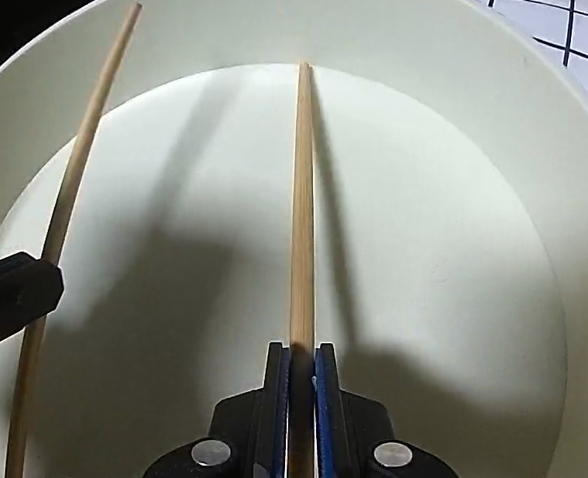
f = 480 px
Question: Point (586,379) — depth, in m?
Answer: Somewhere near 0.121 metres.

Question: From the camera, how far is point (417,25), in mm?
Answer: Around 158 millimetres.

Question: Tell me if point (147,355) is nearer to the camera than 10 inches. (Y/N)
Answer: Y

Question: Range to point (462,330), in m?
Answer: 0.150 metres from the camera.

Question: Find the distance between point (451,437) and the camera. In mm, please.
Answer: I'd estimate 137 millimetres.

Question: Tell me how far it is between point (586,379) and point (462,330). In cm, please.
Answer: That's roughly 4.5 centimetres.

